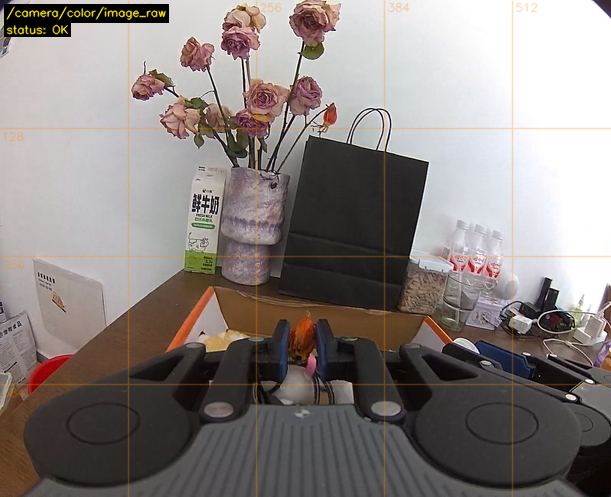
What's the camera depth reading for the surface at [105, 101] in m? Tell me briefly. Maybe 0.614 m.
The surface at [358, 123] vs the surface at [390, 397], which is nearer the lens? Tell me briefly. It's the surface at [390, 397].
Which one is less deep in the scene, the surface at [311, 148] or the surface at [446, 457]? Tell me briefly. Going with the surface at [446, 457].
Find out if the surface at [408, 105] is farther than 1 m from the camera no
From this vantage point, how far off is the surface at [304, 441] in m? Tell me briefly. Its depth is about 0.048 m.
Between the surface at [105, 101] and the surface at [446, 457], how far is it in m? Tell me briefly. ~0.989 m
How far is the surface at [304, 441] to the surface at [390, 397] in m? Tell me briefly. Roughly 0.026 m.
